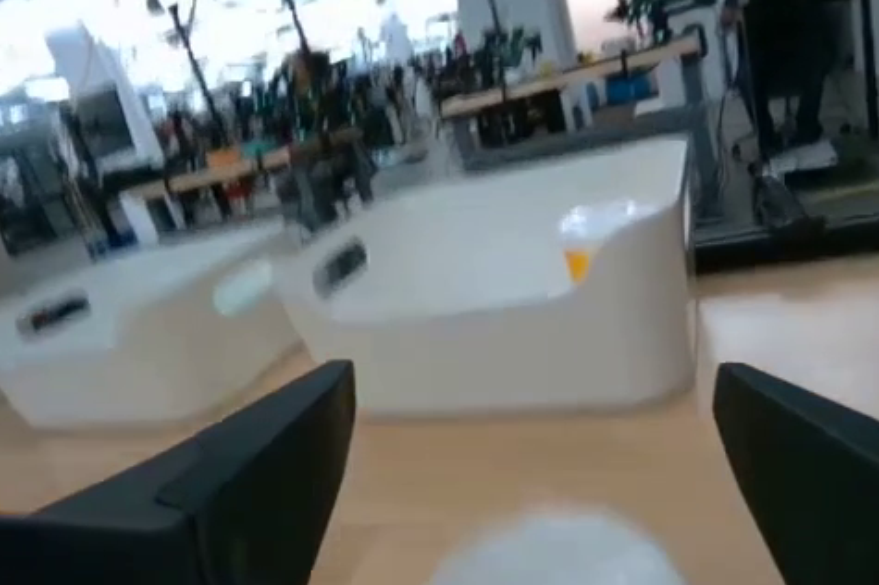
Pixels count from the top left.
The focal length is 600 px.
What about the blurred white cap, within 0.2 m of the jaw tips? Answer yes or no.
Answer:
Yes
